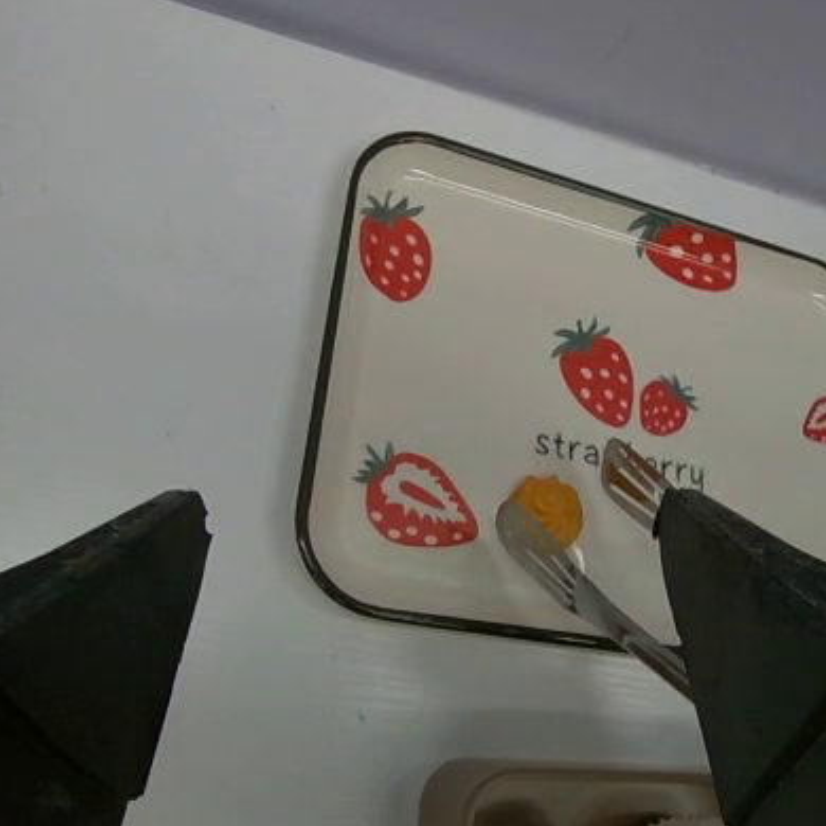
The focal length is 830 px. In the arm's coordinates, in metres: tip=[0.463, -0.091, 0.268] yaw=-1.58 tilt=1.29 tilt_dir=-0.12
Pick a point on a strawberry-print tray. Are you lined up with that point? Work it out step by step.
Strawberry-print tray: pixel (526, 316)
Going straight down, the gripper lands at: (254, 646)
Gap right in the picture ≈ 0.132 m
Gap up in the picture ≈ 0.182 m
Picture right, in the arm's axes = (cos(yaw), sin(yaw)) = (cos(-1.58), sin(-1.58)) = (-0.009, -1.000)
Picture up, in the arm's axes = (-sin(yaw), cos(yaw)) = (1.000, -0.009)
Move = gap right × picture right + gap up × picture up = 0.132 × (-0.009, -1.000) + 0.182 × (1.000, -0.009) = (0.181, -0.134) m
New position = tip + move = (0.463, -0.091) + (0.181, -0.134) = (0.644, -0.225) m
Distance to move = √(0.181² + (-0.134)²) = 0.225 m
Lined up (within 0.02 m)? 0.225 ≥ 0.02, so no
